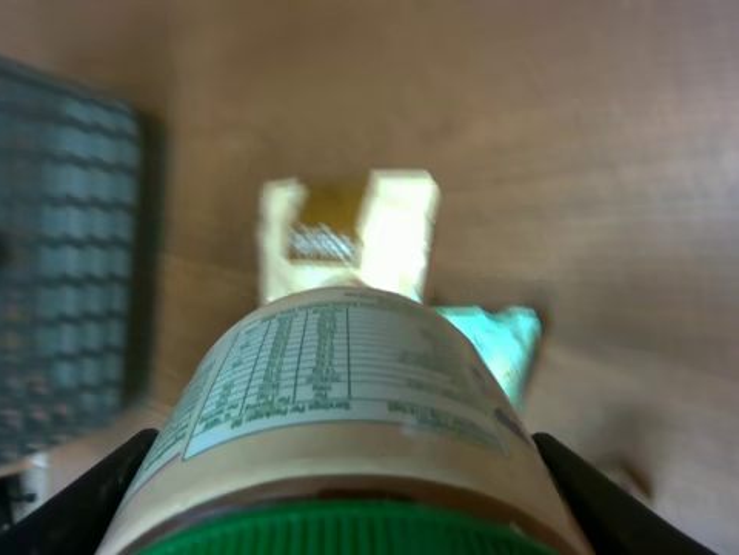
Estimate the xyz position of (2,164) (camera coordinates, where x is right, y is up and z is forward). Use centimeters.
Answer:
(-29.2, 9.0, 38.5)

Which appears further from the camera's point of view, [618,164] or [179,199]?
[179,199]

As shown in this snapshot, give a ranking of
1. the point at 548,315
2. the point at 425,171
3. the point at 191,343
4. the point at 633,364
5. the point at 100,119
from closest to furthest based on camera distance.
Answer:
the point at 633,364 → the point at 548,315 → the point at 425,171 → the point at 100,119 → the point at 191,343

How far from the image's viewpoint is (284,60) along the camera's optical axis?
41.5 cm

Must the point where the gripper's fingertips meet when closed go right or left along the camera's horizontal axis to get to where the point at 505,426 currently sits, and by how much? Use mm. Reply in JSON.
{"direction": "right", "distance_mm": 23}

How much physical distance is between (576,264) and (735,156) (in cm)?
8.4

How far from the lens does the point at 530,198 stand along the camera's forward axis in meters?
0.286

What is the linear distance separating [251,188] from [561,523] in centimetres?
41.5

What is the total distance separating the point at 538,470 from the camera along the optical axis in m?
0.071

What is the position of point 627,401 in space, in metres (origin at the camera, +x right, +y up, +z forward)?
(0.131, -0.063, 0.256)

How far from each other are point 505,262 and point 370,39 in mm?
191

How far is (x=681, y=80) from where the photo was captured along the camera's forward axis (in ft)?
0.784

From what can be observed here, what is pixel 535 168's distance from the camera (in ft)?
0.931

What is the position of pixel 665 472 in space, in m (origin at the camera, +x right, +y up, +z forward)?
(0.144, -0.095, 0.246)

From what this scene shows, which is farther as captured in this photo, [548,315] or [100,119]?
[100,119]

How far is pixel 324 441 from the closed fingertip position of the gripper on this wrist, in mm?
35

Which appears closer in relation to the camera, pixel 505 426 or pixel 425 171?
pixel 505 426

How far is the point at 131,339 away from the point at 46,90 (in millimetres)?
250

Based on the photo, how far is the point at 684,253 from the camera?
0.240 metres

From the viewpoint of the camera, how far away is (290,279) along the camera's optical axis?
36.7 cm

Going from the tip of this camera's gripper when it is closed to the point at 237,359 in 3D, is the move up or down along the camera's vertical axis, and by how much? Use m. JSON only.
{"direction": "up", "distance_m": 0.020}

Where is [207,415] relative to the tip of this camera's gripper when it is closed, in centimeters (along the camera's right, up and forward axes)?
(-2.1, 1.4, -2.2)

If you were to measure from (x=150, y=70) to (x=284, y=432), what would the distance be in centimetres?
59.8

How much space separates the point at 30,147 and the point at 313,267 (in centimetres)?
26.3

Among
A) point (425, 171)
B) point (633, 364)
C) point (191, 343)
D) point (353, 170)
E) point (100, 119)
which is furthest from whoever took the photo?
point (191, 343)

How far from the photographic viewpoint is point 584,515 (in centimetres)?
6.6

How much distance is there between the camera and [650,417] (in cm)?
24.9
